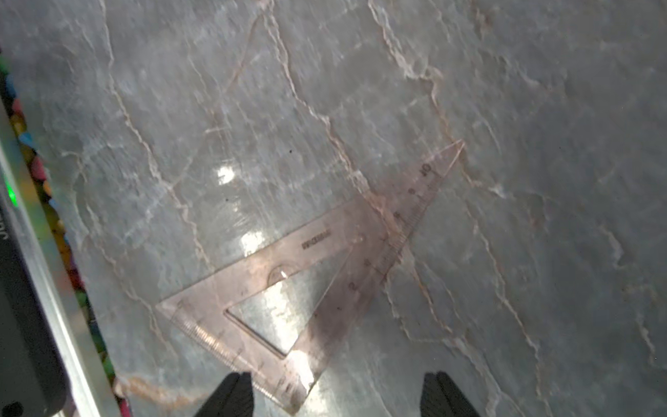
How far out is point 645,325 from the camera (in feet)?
0.402

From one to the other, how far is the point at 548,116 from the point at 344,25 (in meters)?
0.081

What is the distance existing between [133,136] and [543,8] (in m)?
0.166

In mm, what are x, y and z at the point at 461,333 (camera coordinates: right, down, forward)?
(48, 43, 130)

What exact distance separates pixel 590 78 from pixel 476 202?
5.6 centimetres

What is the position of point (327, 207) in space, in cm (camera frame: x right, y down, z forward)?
(-0.2, -0.1, 13.5)

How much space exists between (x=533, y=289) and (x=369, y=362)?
66 mm

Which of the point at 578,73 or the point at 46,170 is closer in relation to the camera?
the point at 578,73

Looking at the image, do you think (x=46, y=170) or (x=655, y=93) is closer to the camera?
(x=655, y=93)

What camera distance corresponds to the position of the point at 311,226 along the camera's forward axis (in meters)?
0.136

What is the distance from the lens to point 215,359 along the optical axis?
0.143 m

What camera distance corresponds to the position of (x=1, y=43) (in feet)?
0.493

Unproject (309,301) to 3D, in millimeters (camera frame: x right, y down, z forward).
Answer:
(-9, 34, 137)

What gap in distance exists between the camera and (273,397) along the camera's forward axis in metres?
0.140

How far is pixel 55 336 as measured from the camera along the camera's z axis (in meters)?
0.153

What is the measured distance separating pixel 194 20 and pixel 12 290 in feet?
0.432

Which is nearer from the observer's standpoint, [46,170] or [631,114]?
[631,114]

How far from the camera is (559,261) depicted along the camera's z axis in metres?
0.125

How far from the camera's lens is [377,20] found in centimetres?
13.0

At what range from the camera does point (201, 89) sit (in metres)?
0.139

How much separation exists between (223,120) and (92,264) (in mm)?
82
